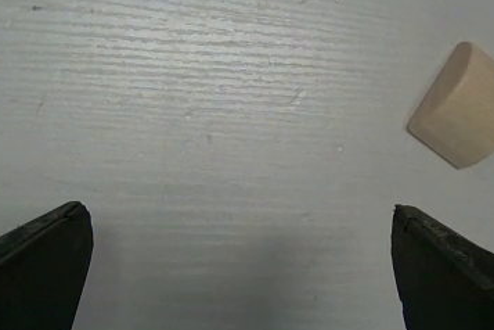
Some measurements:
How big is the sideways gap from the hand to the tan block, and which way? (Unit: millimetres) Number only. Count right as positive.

83

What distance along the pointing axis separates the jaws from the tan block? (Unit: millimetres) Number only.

61

